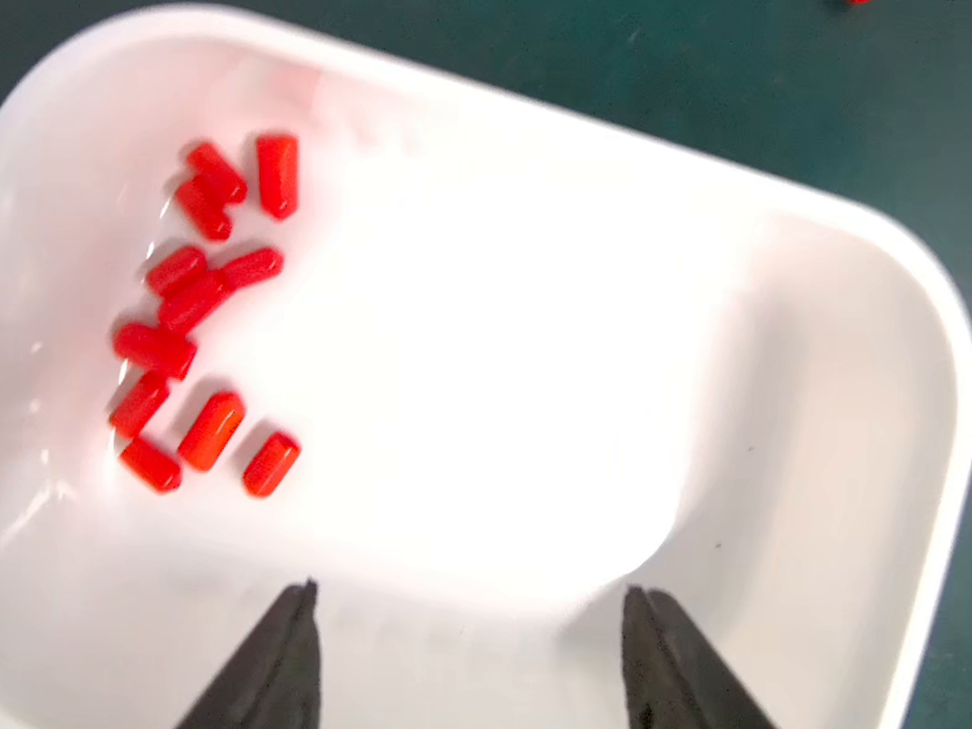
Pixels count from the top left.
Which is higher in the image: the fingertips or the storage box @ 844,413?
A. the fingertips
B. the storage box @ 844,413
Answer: B
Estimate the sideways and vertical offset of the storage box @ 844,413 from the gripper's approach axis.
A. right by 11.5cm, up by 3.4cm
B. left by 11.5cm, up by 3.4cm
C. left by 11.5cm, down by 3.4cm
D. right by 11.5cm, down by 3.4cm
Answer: D
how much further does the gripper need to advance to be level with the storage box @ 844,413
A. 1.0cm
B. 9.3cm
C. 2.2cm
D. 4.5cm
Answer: B
